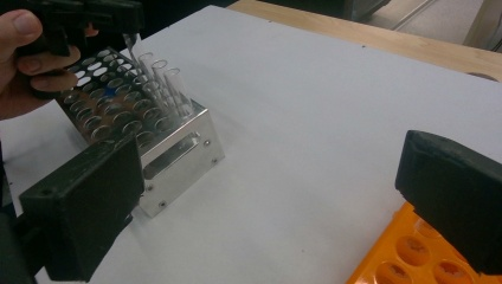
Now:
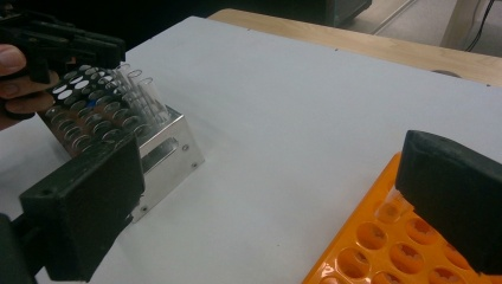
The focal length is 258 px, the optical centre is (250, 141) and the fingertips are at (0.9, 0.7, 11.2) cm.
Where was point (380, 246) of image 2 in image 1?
[422, 262]
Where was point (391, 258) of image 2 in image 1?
[435, 276]
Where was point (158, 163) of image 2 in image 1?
[178, 158]
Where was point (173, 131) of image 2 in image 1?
[196, 126]
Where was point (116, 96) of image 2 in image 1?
[136, 85]
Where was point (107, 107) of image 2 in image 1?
[127, 96]
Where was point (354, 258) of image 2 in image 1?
[389, 271]
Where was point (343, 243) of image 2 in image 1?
[382, 256]
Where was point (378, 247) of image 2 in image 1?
[419, 264]
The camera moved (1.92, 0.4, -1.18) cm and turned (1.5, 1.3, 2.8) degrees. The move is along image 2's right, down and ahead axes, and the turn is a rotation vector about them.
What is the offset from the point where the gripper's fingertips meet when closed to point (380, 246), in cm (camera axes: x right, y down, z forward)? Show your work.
In image 1: (422, 262)
Lens distortion: small
With the camera's turn undone = (422, 262) rotated by (-1.5, -1.3, -2.8) degrees = (422, 260)
Parallax in x = 422 - 380 = 42 px
Pixels from centre = 422 - 250 = 172 px
Depth = (focal length * move right - pixels from centre * move ahead) / parallax = (258 * 1.92 - 172 * (-1.18)) / 42 = (495.36 - (-202.96)) / 42 = 698.32 / 42 = 16.6 cm
Right of the camera = (x - centre x) * depth / focal length = (380 - 250) * 16.6 / 258 = 8.4 cm
Down from the camera = (y - centre y) * depth / focal length = (246 - 141) * 16.6 / 258 = 6.8 cm
From the fingertips = (right, down, depth) - fingertips = (8.4, 6.8, 16.6) - (0.9, 0.7, 11.2) = (7.5, 6.1, 5.4) cm
Between the fingers? no
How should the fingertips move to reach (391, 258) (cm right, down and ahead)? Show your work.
In image 1: (435, 276)
Lens distortion: small
With the camera's turn undone = (435, 276) rotated by (-1.5, -1.3, -2.8) degrees = (435, 273)
Parallax in x = 435 - 391 = 44 px
Pixels from centre = 435 - 250 = 185 px
Depth = (focal length * move right - pixels from centre * move ahead) / parallax = (258 * 1.92 - 185 * (-1.18)) / 44 = (495.36 - (-218.3)) / 44 = 713.66 / 44 = 16.2 cm
Right of the camera = (x - centre x) * depth / focal length = (391 - 250) * 16.2 / 258 = 8.9 cm
Down from the camera = (y - centre y) * depth / focal length = (258 - 141) * 16.2 / 258 = 7.3 cm
From the fingertips = (right, down, depth) - fingertips = (8.9, 7.3, 16.2) - (0.9, 0.7, 11.2) = (8.0, 6.6, 5.0) cm
Between the fingers? no
